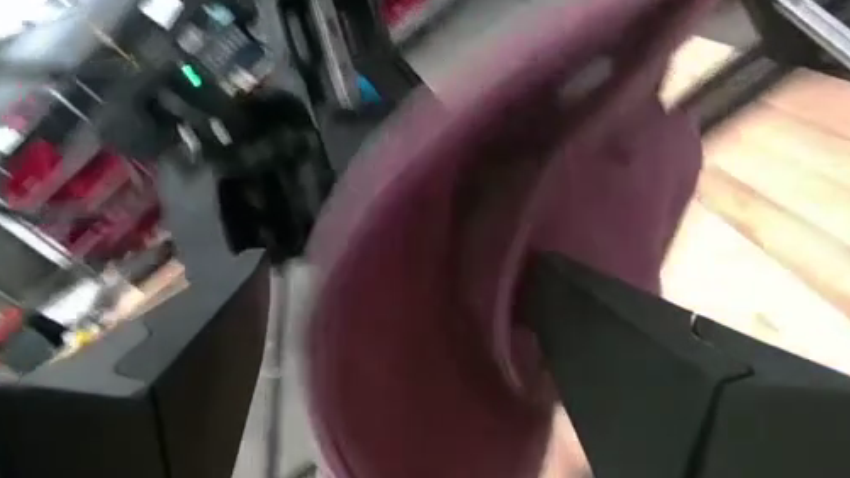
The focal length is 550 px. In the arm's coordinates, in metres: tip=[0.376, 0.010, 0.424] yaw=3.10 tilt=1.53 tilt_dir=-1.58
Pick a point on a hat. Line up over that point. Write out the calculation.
Hat: pixel (484, 211)
Where the gripper would land: (420, 294)
Gap right in the image ≈ 0.019 m
Gap up in the image ≈ 0.014 m
Image right, in the arm's axes = (cos(yaw), sin(yaw)) = (cos(3.10), sin(3.10)) = (-0.999, 0.042)
Image up, in the arm's axes = (-sin(yaw), cos(yaw)) = (-0.042, -0.999)
Move = gap right × image right + gap up × image up = 0.019 × (-0.999, 0.042) + 0.014 × (-0.042, -0.999) = (-0.020, -0.013) m
New position = tip + move = (0.376, 0.010) + (-0.020, -0.013) = (0.356, -0.003) m
Distance to move = √((-0.020)² + (-0.013)²) = 0.024 m
Already lined up (within 0.02 m)? 0.024 ≥ 0.02, so no
